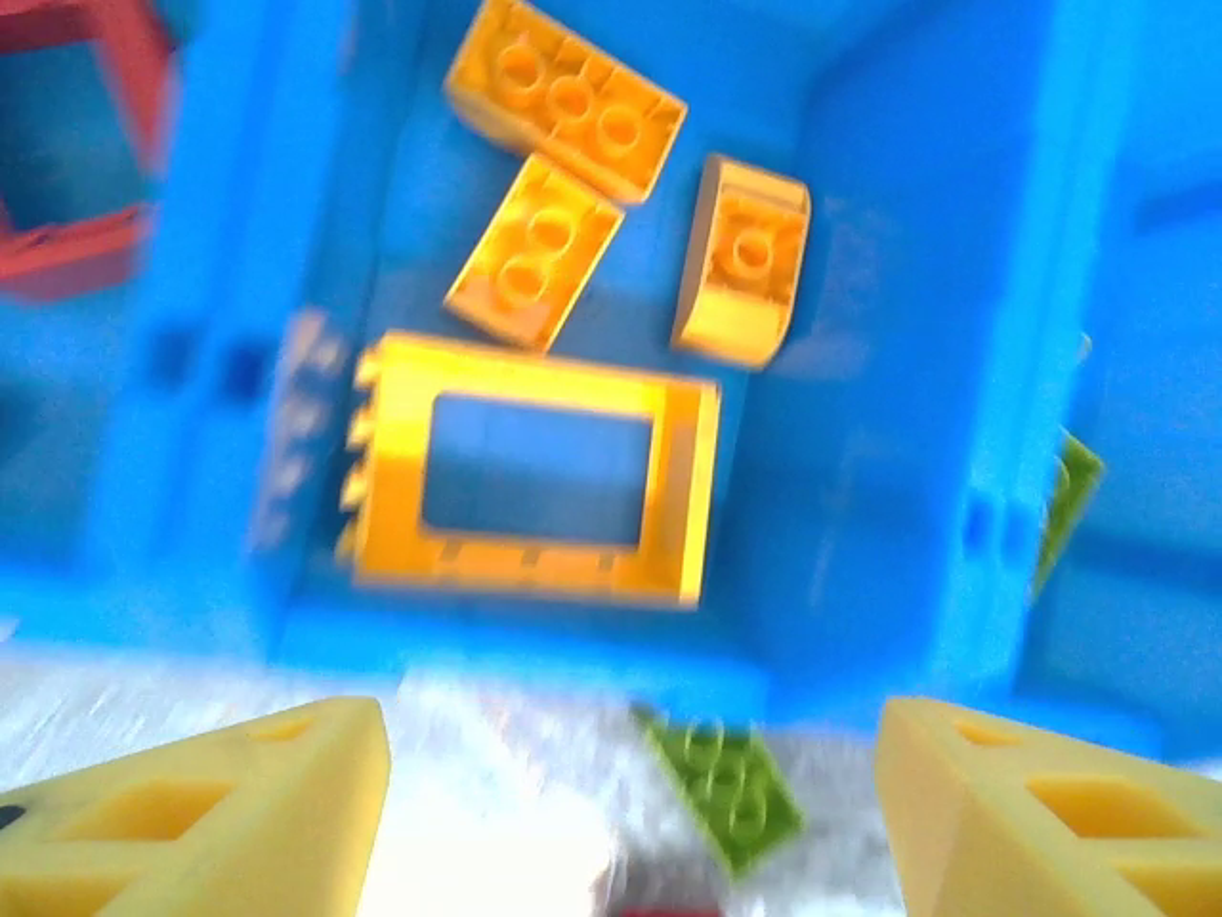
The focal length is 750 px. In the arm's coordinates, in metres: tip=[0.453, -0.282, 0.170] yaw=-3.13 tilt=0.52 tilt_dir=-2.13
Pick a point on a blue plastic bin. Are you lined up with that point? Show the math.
Blue plastic bin: at (898, 365)
Spot straight below the gripper: (504, 583)
Error right in the image ≈ 0.091 m
Error up in the image ≈ 0.057 m
Image right, in the arm's axes = (cos(yaw), sin(yaw)) = (cos(-3.13), sin(-3.13)) = (-1.000, -0.012)
Image up, in the arm's axes = (-sin(yaw), cos(yaw)) = (0.012, -1.000)
Move = error right × image right + error up × image up = 0.091 × (-1.000, -0.012) + 0.057 × (0.012, -1.000) = (-0.090, -0.058) m
Target = tip + move = (0.453, -0.282) + (-0.090, -0.058) = (0.363, -0.340) m
Distance to move = √((-0.090)² + (-0.058)²) = 0.107 m
Lined up (within 0.02 m)? 0.107 ≥ 0.02, so no
